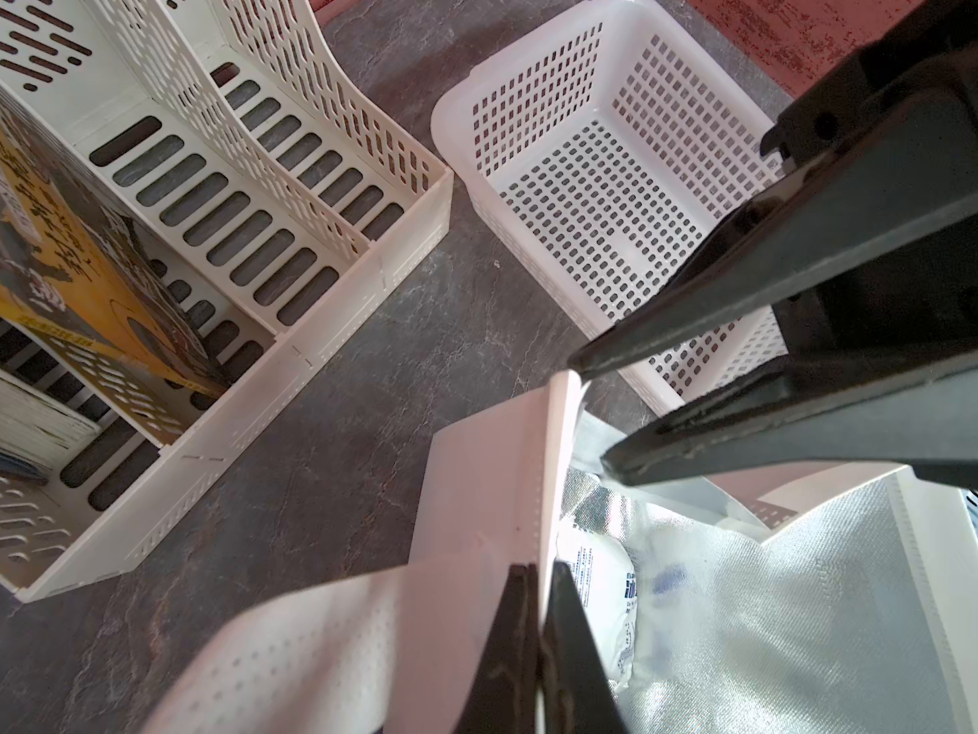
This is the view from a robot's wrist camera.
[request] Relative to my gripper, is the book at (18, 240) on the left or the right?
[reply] Left, I think.
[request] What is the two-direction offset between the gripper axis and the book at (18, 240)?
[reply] The gripper should go 0.204 metres to the left and 0.038 metres up.
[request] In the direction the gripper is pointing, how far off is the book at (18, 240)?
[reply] 0.109 metres more.
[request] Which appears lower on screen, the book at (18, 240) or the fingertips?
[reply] In the photo, the fingertips appear lower than the book at (18, 240).
